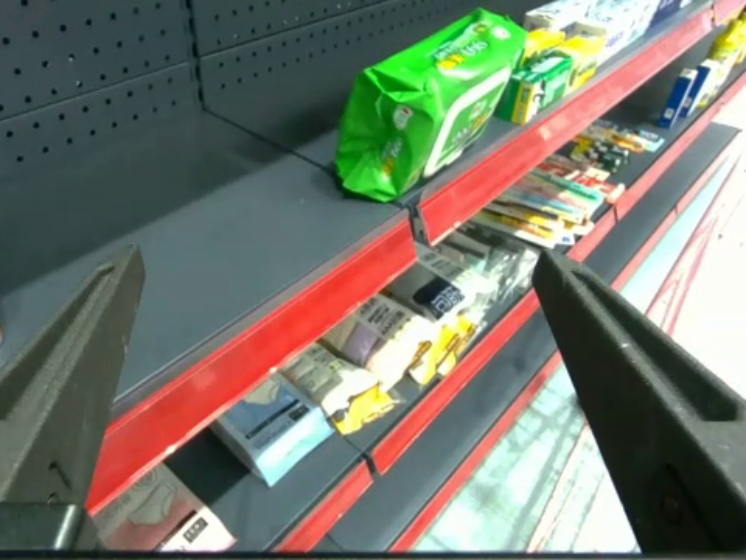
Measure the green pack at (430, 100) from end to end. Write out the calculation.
Actual size ≈ 20.8 cm
Opposite edges: (335, 164), (526, 37)
Size in pixels = √((526 − 335)² + (164 − 37)²) = 229 px
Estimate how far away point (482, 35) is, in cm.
44.9
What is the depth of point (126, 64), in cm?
53.6
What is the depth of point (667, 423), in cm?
8.4
